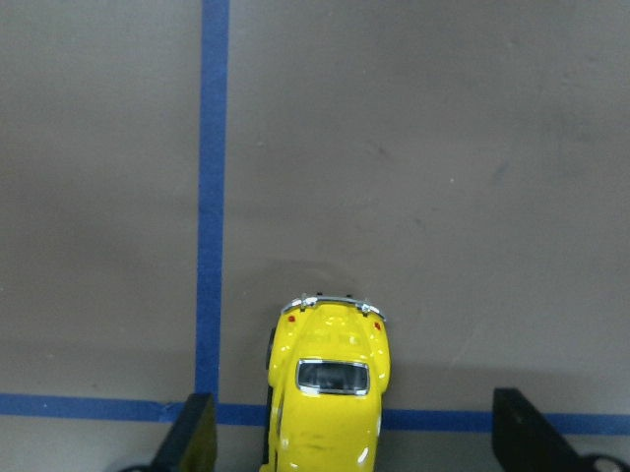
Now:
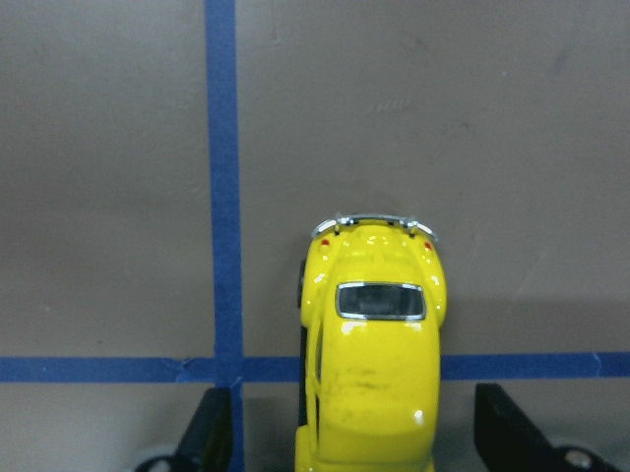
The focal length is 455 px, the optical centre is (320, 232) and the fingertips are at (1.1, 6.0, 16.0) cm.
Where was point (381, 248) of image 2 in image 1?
[337, 328]
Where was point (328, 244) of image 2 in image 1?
[294, 320]
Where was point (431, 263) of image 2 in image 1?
[379, 341]
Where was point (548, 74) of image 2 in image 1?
[489, 183]
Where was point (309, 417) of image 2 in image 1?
[270, 460]
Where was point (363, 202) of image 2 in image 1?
[327, 279]
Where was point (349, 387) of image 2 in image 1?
[302, 447]
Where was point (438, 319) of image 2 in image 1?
[381, 387]
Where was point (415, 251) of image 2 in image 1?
[366, 330]
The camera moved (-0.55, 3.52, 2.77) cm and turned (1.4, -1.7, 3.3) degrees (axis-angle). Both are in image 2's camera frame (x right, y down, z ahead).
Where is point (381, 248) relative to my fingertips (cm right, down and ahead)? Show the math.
Match in image 1: (337, 328)
Lens distortion: small
With the camera's turn undone = (337, 328) rotated by (-1.4, 1.7, -3.3) degrees = (357, 338)
Parallax in y = 338 - 248 = 90 px
Pixels from centre = 338 - 232 = 106 px
Depth = (focal length * move down - pixels from centre * move ahead) / parallax = (455 * 3.52 - 106 * 2.77) / 90 = (1601.6 - 293.62) / 90 = 1307.98 / 90 = 14.5 cm
Right of the camera = (x - centre x) * depth / focal length = (381 - 320) * 14.5 / 455 = 1.9 cm
Down from the camera = (y - centre y) * depth / focal length = (248 - 232) * 14.5 / 455 = 0.5 cm
From the fingertips = (right, down, depth) - fingertips = (1.9, 0.5, 14.5) - (1.1, 6.0, 16.0) = (0.8, -5.5, -1.5) cm
Between the fingers? no
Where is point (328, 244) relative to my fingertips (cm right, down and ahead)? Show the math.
Match in image 1: (294, 320)
Lens distortion: small
With the camera's turn undone = (294, 320) rotated by (-1.4, 1.7, -3.3) degrees = (313, 332)
Parallax in y = 332 - 244 = 88 px
Pixels from centre = 332 - 232 = 100 px
Depth = (focal length * move down - pixels from centre * move ahead) / parallax = (455 * 3.52 - 100 * 2.77) / 88 = (1601.6 - 277) / 88 = 1324.6 / 88 = 15.1 cm
Right of the camera = (x - centre x) * depth / focal length = (328 - 320) * 15.1 / 455 = 0.3 cm
Down from the camera = (y - centre y) * depth / focal length = (244 - 232) * 15.1 / 455 = 0.4 cm
From the fingertips = (right, down, depth) - fingertips = (0.3, 0.4, 15.1) - (1.1, 6.0, 16.0) = (-0.8, -5.6, -0.9) cm
Between the fingers? no
